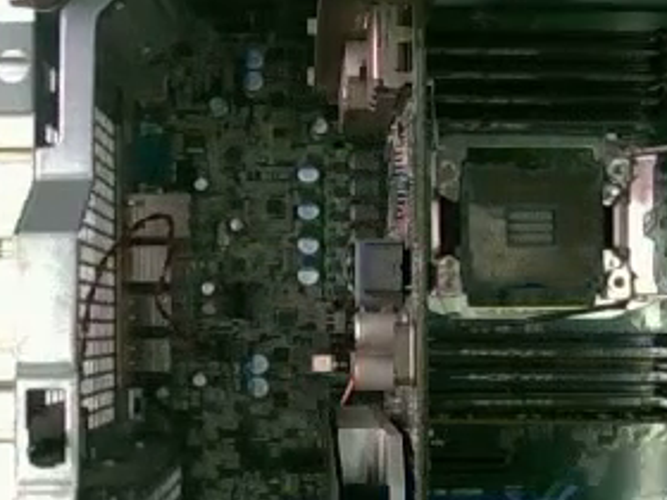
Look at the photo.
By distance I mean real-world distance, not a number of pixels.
Between point (298, 160) and point (156, 436), the distance is 5.0 inches.
Along the optical axis, point (267, 382) is offset behind point (72, 125) by 5.0 inches.
Point (156, 436) sits 14.2 inches from the camera.
Looking through the camera, point (160, 332) is about 14.6 inches away.
Comparing point (363, 455) and point (613, 146), the smaller distance from the camera belongs to point (363, 455).
Looking through the camera, point (298, 160) is about 15.4 inches away.
